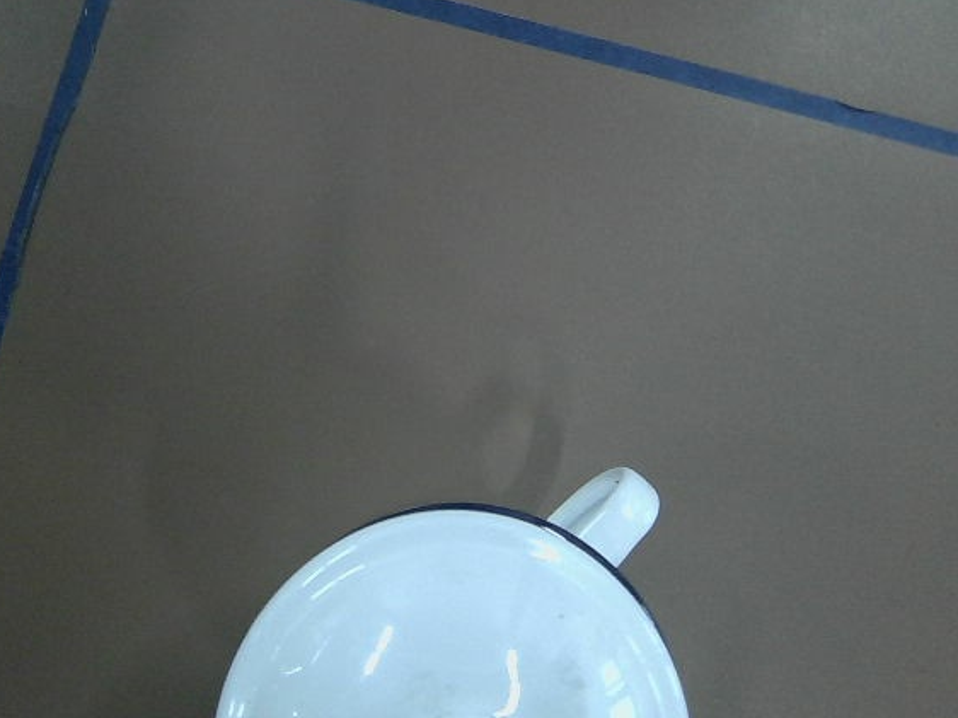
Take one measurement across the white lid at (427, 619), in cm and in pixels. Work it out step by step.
Physical size ≈ 9.0 cm
Edges: (256, 619), (652, 619)
Size in pixels = 652 − 256 = 396 px
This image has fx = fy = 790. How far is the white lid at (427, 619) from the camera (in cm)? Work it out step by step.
Depth = focal length × physical size ÷ size in pixels = 790 × 9.0 ÷ 396 = 18.0 cm
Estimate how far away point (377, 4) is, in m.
0.313
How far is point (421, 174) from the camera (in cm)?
30.6
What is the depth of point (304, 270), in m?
0.301
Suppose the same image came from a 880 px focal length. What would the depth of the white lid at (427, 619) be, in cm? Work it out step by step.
Depth = focal length × physical size ÷ size in pixels = 880 × 9.0 ÷ 396 = 20.0 cm
